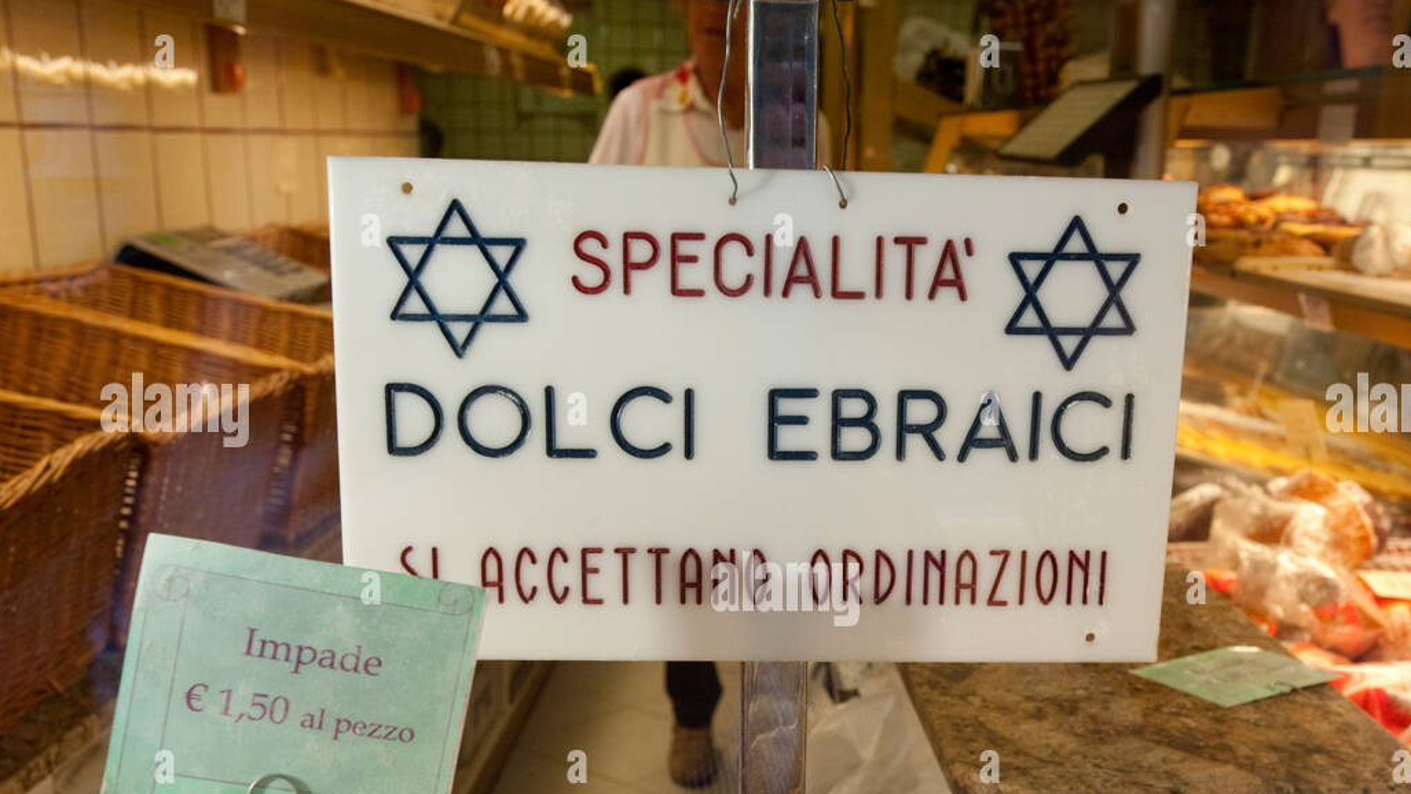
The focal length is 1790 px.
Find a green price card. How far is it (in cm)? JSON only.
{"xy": [292, 690], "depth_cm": 66.9}
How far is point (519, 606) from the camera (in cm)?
75.3
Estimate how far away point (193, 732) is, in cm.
66.7
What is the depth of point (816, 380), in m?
0.726
